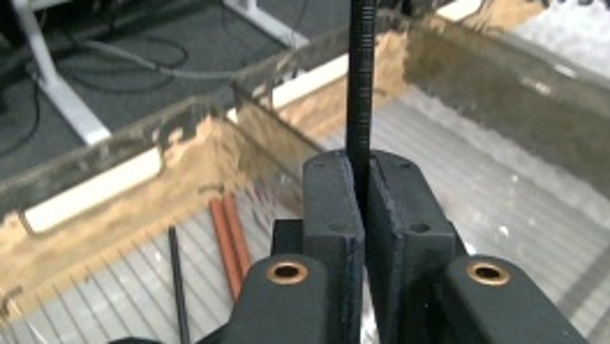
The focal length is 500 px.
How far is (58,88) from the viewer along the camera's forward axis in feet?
4.916

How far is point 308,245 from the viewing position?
0.079 m

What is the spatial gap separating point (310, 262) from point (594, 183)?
33.8 cm

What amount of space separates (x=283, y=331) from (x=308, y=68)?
0.327 meters

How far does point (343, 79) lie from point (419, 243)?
1.126 feet

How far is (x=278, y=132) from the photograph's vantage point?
0.296 metres

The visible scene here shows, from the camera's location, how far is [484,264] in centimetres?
7.2

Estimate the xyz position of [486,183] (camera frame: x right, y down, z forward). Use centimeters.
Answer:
(13.2, 0.8, 36.2)

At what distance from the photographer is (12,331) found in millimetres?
278

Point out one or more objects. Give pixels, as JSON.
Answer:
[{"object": "black chopstick", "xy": [366, 24]}]

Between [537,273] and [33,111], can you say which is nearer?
[537,273]

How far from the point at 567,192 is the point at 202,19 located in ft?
5.572

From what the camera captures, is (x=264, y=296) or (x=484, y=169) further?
(x=484, y=169)

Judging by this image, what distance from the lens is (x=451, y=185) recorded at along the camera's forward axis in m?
0.361

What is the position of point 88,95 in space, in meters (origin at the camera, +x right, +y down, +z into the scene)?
(-0.654, -0.231, 1.519)

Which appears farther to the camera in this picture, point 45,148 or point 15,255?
point 45,148

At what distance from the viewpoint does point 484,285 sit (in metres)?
0.068

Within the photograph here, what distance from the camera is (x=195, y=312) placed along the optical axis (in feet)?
0.940
